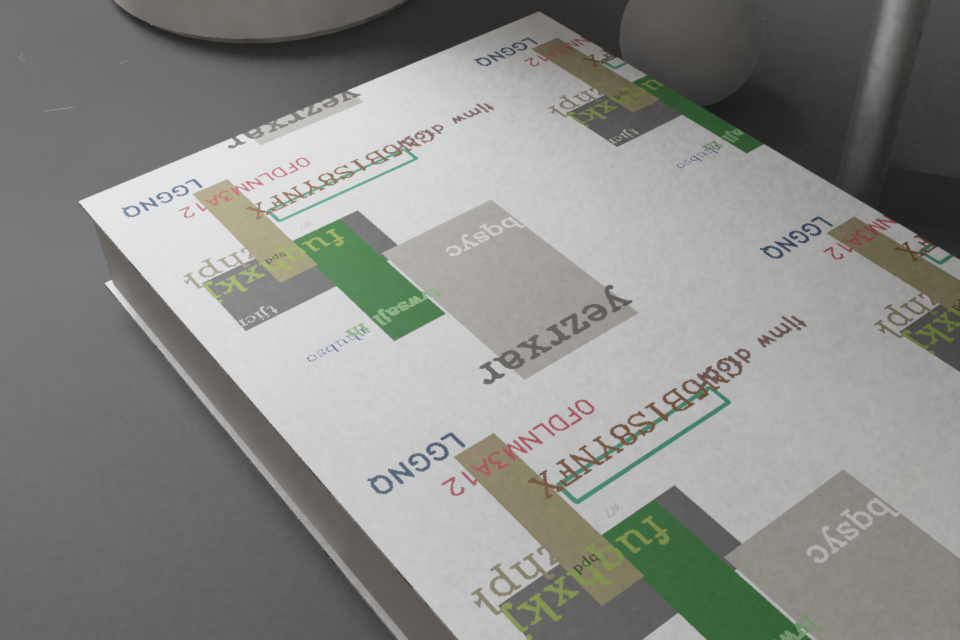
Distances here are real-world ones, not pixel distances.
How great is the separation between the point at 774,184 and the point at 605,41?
126mm

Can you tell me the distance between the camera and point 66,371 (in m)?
0.29

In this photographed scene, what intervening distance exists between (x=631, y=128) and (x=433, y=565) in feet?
0.47

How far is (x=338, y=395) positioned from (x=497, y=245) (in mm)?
58

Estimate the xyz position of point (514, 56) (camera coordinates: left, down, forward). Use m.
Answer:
(-0.010, -0.075, 0.338)

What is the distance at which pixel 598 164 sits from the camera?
0.979ft

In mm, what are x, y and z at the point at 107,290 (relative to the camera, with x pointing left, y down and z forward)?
(98, -8, 310)

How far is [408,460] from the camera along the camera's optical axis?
0.751 ft

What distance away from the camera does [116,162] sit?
35.2cm

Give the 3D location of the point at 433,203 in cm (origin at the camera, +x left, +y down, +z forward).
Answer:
(1.1, -2.8, 28.8)

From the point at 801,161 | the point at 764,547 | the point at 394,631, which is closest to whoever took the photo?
the point at 764,547

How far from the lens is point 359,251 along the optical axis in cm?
27.5

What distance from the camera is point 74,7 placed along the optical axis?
0.42m

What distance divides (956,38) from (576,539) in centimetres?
23.1

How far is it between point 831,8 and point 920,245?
0.17 metres

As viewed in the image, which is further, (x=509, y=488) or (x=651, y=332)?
(x=651, y=332)

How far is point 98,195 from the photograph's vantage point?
29.4 centimetres

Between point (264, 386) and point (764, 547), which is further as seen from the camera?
point (264, 386)

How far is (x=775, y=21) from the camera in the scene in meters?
0.40

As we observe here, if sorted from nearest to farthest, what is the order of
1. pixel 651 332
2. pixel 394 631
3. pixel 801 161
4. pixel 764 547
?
pixel 764 547 < pixel 394 631 < pixel 651 332 < pixel 801 161

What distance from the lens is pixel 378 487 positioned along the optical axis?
0.22m

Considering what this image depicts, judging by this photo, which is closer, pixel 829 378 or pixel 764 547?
pixel 764 547

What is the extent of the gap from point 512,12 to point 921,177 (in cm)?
16.2
